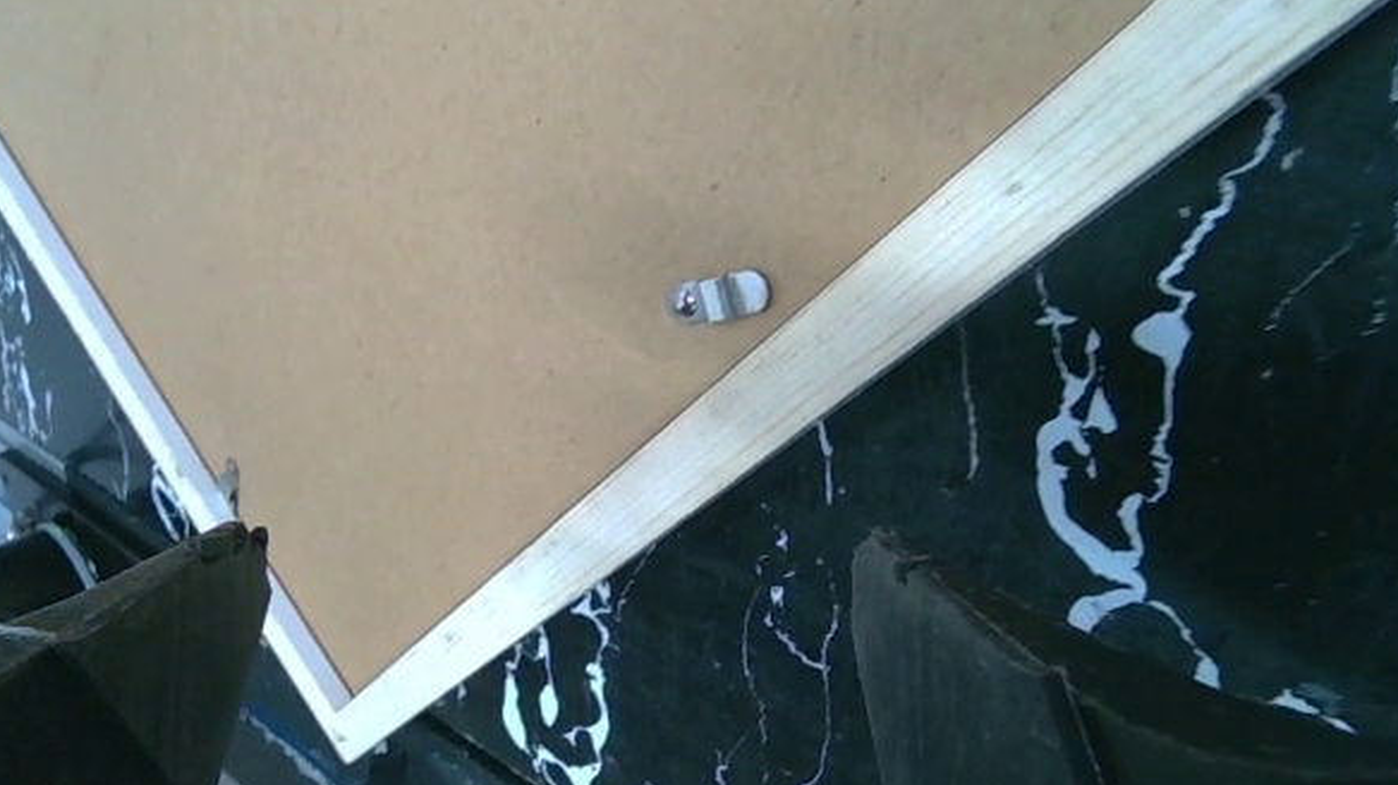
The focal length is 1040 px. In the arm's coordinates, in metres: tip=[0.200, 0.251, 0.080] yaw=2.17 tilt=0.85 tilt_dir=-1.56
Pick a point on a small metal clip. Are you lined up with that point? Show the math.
Small metal clip: pixel (712, 300)
Going straight down, the gripper lands at: (777, 420)
Offset right in the picture ≈ -0.014 m
Offset up in the picture ≈ 0.020 m
Picture right, in the arm's axes = (cos(yaw), sin(yaw)) = (cos(2.17), sin(2.17)) = (-0.564, 0.826)
Picture up, in the arm's axes = (-sin(yaw), cos(yaw)) = (-0.826, -0.564)
Move = offset right × picture right + offset up × picture up = -0.014 × (-0.564, 0.826) + 0.020 × (-0.826, -0.564) = (-0.009, -0.023) m
Goal = tip + move = (0.200, 0.251) + (-0.009, -0.023) = (0.191, 0.228) m
Length of the move = √((-0.009)² + (-0.023)²) = 0.025 m
Lined up (within 0.02 m)? 0.025 ≥ 0.02, so no
